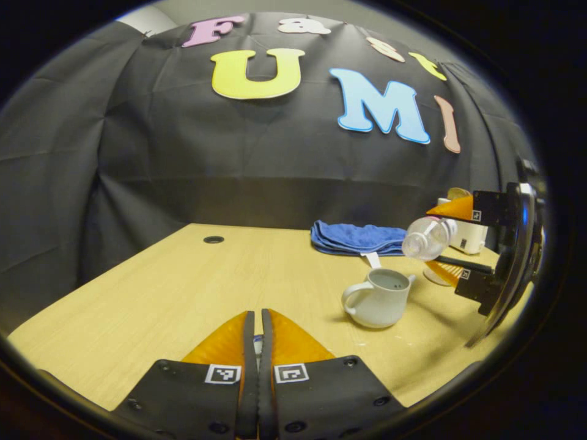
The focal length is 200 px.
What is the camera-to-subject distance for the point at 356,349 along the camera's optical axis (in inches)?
6.77

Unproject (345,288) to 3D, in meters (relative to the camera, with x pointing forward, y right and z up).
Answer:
(0.318, 0.095, -0.133)

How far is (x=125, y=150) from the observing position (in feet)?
1.54

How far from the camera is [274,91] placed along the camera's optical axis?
0.51 metres

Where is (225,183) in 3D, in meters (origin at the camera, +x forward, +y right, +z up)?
(0.581, -0.211, 0.135)

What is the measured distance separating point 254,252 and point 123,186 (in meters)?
0.58

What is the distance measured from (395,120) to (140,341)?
0.92 meters

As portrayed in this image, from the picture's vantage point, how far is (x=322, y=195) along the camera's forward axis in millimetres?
631

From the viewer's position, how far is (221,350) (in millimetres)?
74

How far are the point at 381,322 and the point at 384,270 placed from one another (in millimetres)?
83

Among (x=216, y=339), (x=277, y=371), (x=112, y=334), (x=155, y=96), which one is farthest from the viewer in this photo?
(x=155, y=96)

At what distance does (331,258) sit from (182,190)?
0.52 meters

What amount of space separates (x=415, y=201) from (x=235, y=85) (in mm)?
789

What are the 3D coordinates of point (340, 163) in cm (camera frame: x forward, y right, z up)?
(60.7, 16.1, 20.8)

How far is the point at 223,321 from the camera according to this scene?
0.20 m

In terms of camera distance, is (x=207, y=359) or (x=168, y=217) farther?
(x=168, y=217)

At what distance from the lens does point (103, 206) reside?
0.49m

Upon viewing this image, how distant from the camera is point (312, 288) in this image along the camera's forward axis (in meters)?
0.31

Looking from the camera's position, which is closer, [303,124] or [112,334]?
[112,334]

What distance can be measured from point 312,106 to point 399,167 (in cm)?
38.0

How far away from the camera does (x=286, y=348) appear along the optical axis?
83 millimetres

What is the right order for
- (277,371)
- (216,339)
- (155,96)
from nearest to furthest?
(277,371) → (216,339) → (155,96)

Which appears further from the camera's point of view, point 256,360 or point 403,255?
point 403,255
